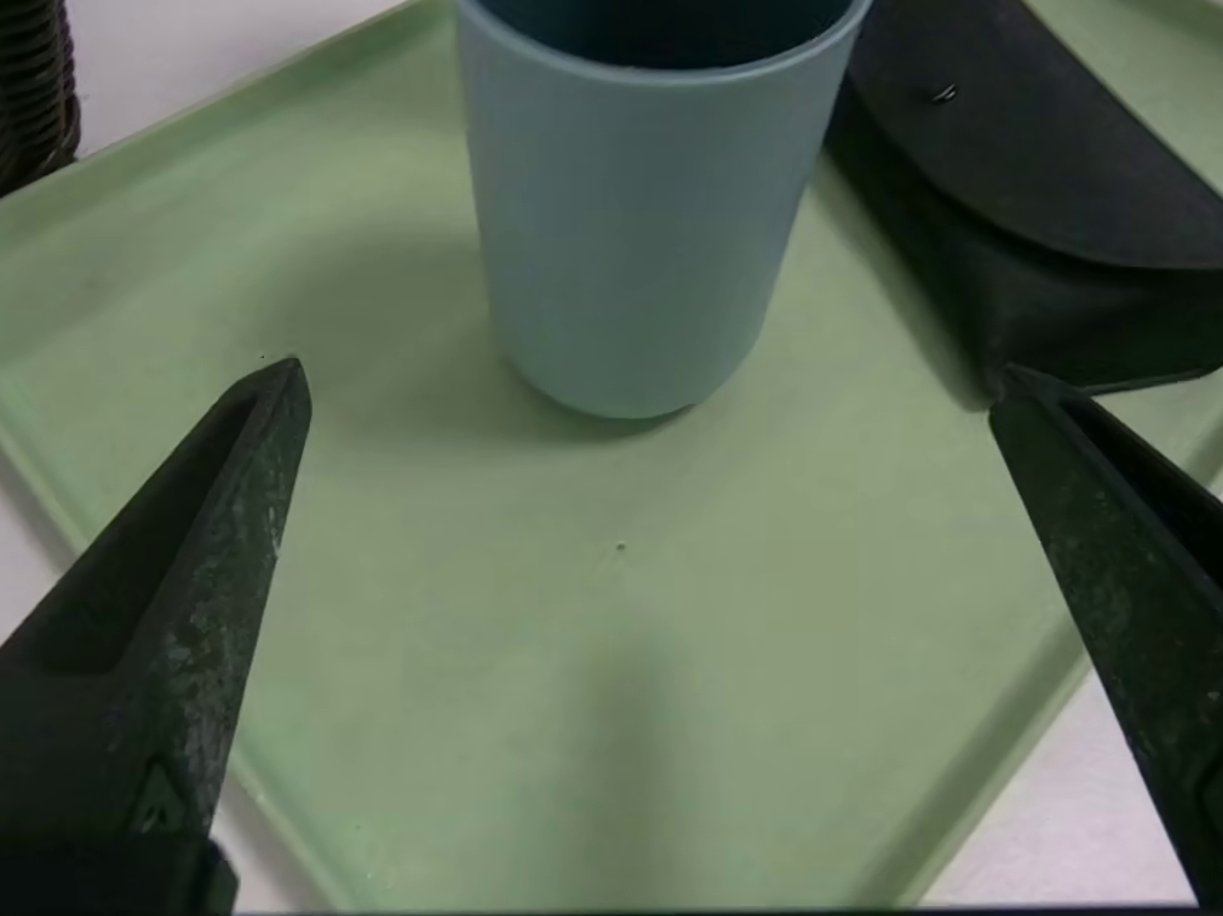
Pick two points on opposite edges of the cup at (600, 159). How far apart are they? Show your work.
True size ≈ 6.3 cm
Edges: (470, 159), (815, 159)
Size in pixels = 815 - 470 = 345 px
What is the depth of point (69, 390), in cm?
22.7
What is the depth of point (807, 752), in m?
0.183
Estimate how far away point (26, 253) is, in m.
0.248
